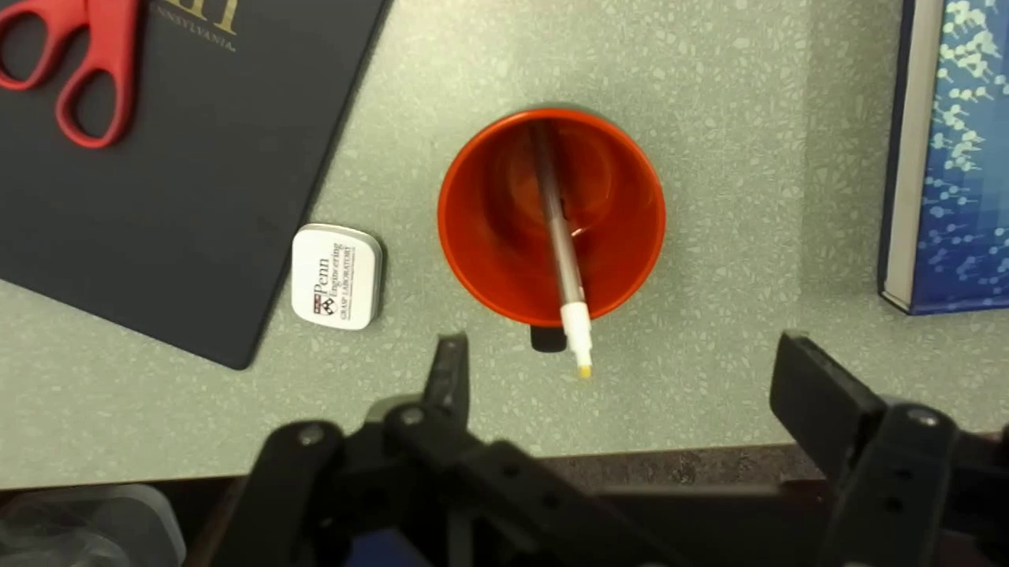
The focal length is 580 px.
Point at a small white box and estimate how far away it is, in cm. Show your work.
Location: (334, 253)
Edge pixels: (291, 273), (379, 280)
Size in the image = √((379 − 291)² + (280 − 273)²) = 88 px
Actual size ≈ 5.1 cm
Distance from the camera = focal length × actual size ÷ size in the image = 580 × 5.1 ÷ 88 = 33.6 cm
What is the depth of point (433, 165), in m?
0.309
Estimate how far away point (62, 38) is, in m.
0.278
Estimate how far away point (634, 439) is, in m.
0.365
